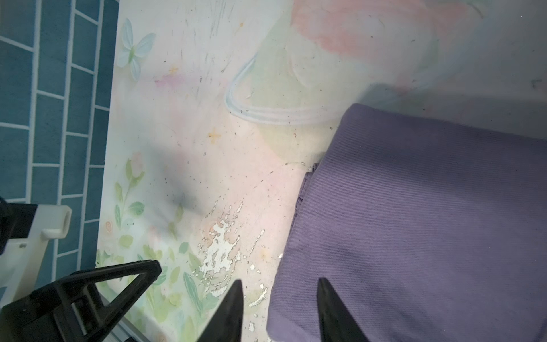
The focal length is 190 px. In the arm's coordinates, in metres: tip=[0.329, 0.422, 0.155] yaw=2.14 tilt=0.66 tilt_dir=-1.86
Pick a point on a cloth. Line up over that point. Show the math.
Cloth: at (420, 221)
Spot straight below the gripper: (318, 236)
Error right in the picture ≈ 0.077 m
Error up in the picture ≈ 0.018 m
Picture right, in the arm's axes = (cos(yaw), sin(yaw)) = (cos(2.14), sin(2.14)) = (-0.539, 0.842)
Picture up, in the arm's axes = (-sin(yaw), cos(yaw)) = (-0.842, -0.539)
Move = error right · picture right + error up · picture up = 0.077 · (-0.539, 0.842) + 0.018 · (-0.842, -0.539) = (-0.057, 0.055) m
New position = tip + move = (0.329, 0.422) + (-0.057, 0.055) = (0.272, 0.477) m
Distance to move = √((-0.057)² + 0.055²) = 0.079 m
Already lined up (within 0.02 m)? 0.079 ≥ 0.02, so no
